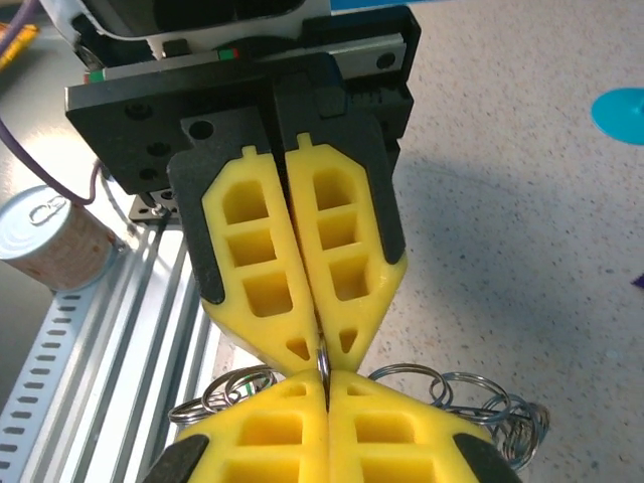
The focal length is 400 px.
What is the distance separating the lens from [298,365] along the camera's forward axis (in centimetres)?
9.5

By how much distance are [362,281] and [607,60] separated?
1.507ft

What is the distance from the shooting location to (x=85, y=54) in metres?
0.30

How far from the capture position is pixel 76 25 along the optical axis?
282mm

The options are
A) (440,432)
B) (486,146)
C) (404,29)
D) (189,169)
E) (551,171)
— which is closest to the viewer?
(440,432)

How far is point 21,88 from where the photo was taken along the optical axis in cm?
55.1

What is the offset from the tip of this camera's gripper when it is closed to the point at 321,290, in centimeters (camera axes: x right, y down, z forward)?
(-0.2, -2.4, 0.4)

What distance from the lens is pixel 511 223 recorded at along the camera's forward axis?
0.32 meters

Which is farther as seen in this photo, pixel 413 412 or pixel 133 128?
pixel 133 128

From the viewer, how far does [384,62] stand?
0.12m

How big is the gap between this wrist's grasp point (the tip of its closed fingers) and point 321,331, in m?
0.01

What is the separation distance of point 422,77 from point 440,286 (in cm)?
25.3

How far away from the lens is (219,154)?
0.326 ft

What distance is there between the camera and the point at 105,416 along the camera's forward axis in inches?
11.58

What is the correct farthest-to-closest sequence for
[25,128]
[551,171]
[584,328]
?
[25,128] > [551,171] > [584,328]

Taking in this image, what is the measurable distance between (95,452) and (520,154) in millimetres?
424

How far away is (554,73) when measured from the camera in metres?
0.41

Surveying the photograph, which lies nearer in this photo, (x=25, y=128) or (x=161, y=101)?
(x=161, y=101)

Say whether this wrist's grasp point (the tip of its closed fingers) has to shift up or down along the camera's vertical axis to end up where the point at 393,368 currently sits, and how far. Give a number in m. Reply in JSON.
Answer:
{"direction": "down", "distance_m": 0.053}

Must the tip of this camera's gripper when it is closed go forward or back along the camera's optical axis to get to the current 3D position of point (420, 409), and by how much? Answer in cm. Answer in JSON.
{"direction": "back", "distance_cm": 2.2}

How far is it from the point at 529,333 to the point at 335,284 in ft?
0.76

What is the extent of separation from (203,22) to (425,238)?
26.5 cm

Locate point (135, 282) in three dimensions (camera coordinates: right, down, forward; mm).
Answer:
(-169, 33, 351)

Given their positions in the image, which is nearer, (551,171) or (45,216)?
(45,216)

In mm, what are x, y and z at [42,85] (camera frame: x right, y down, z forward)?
(-395, -226, 548)

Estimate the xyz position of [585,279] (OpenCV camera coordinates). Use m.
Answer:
(0.195, 0.025, 0.291)

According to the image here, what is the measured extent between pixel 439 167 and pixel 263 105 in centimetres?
28.7
